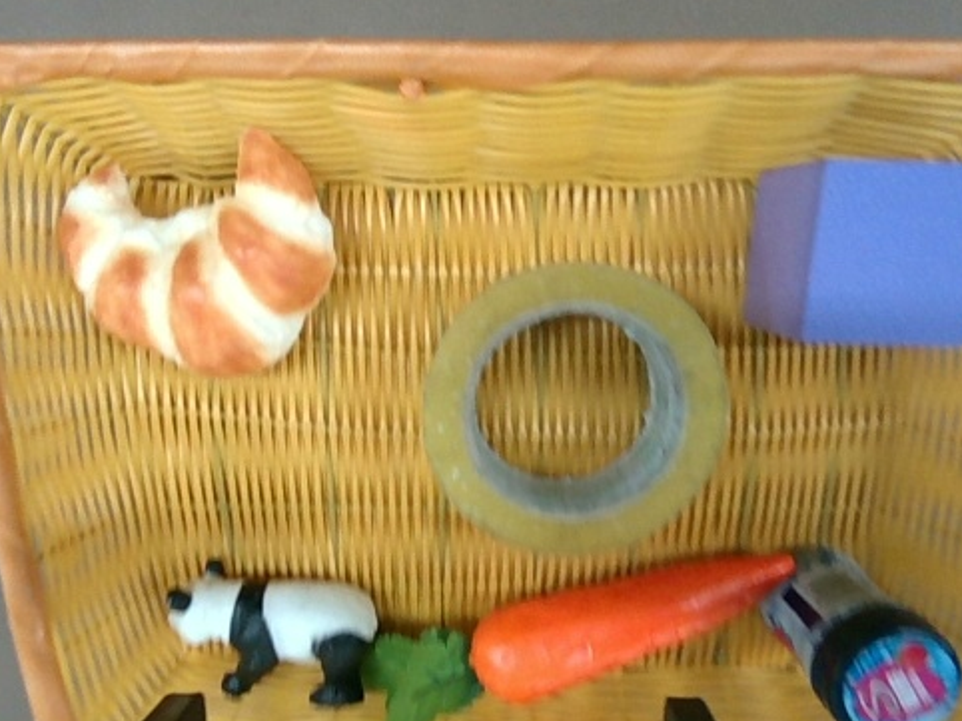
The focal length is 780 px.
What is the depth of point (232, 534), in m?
0.346
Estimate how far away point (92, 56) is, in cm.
25.1
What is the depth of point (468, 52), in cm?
25.2
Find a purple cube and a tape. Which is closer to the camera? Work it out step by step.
Purple cube: pixel (869, 252), depth ~ 25.9 cm
Tape: pixel (607, 510), depth ~ 29.8 cm
Depths: 25.9 < 29.8
Closer: purple cube
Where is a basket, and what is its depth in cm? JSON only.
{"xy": [474, 162], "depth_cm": 30.2}
